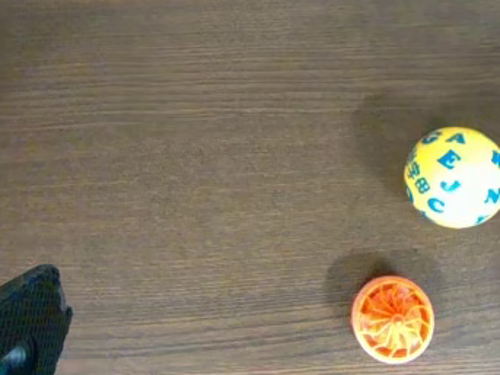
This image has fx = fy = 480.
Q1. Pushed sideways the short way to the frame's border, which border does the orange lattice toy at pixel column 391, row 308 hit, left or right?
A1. right

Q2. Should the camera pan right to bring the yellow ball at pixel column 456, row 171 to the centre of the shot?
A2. yes

